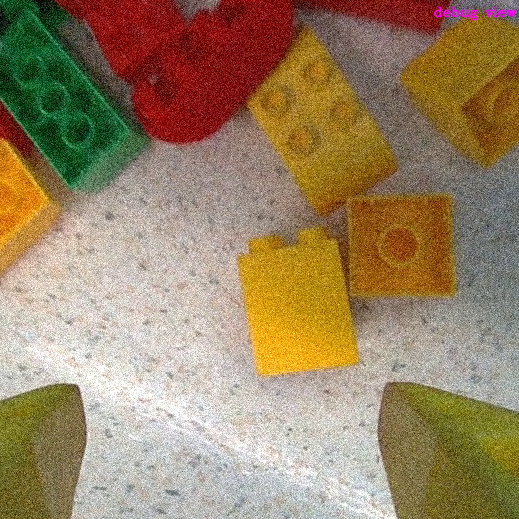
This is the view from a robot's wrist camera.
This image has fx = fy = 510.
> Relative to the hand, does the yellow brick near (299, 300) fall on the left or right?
right
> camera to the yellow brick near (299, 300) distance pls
155 mm
